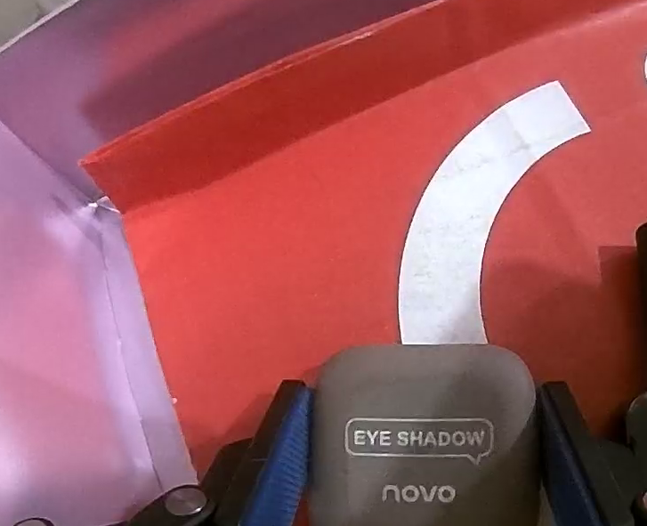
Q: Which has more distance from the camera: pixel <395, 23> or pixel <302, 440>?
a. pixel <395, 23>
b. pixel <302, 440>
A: a. pixel <395, 23>
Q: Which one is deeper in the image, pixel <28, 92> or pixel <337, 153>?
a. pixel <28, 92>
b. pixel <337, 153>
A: b. pixel <337, 153>
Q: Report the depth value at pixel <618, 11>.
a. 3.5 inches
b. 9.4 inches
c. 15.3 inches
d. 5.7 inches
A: d. 5.7 inches
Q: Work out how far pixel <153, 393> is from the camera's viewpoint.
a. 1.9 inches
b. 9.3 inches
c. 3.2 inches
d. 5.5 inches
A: d. 5.5 inches
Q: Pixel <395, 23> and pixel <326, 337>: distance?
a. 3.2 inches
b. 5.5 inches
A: a. 3.2 inches
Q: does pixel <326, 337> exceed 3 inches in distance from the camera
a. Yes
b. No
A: a. Yes
